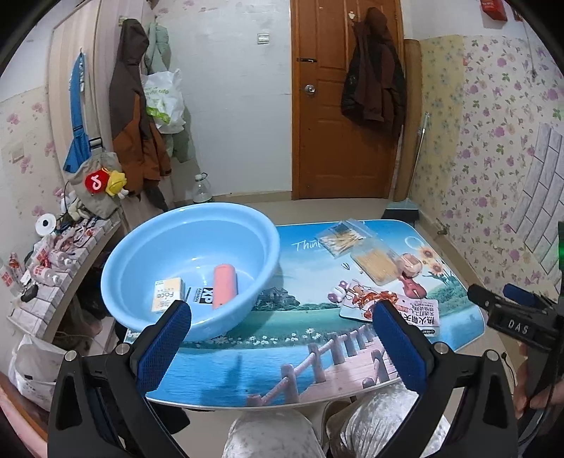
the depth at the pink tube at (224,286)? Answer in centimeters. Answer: That's 30.0 cm.
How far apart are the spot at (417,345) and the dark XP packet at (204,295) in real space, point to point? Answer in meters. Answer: roughly 0.314 m
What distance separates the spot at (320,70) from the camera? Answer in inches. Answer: Somewhere near 46.8 in.
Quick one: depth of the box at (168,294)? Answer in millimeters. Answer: Around 291 mm.
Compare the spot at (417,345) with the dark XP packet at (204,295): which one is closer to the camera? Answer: Closer: the spot at (417,345)
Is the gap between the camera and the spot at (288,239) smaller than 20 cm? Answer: nope
